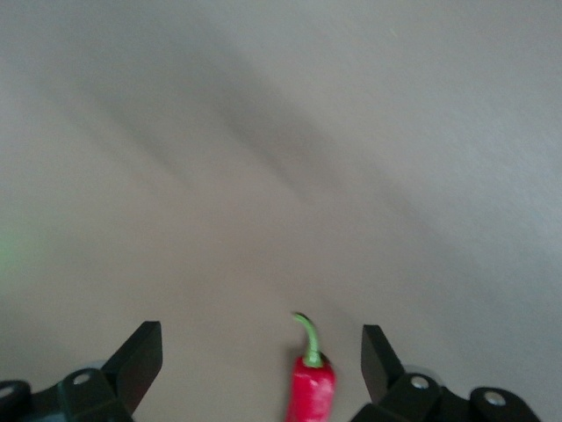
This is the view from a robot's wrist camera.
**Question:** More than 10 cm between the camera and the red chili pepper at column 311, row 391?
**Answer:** Yep.

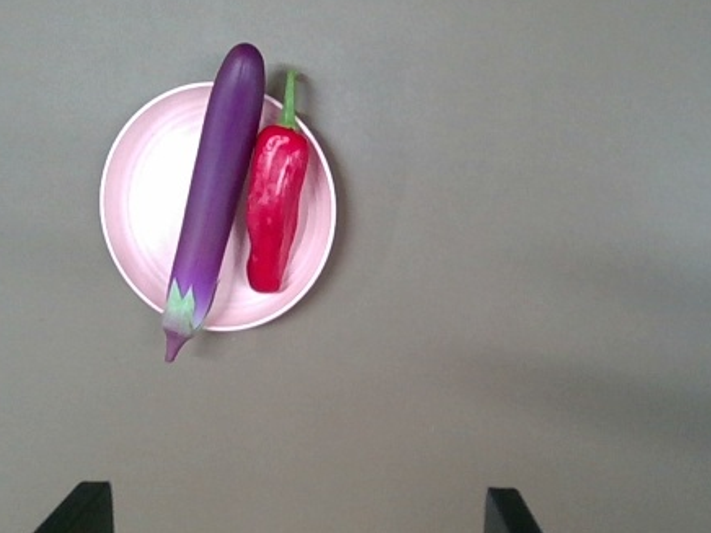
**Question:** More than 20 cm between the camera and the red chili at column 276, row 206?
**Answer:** Yep.

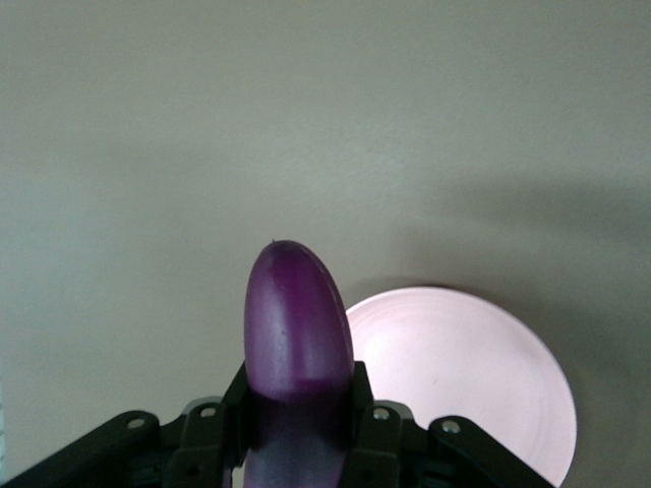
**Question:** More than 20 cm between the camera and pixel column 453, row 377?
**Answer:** Yep.

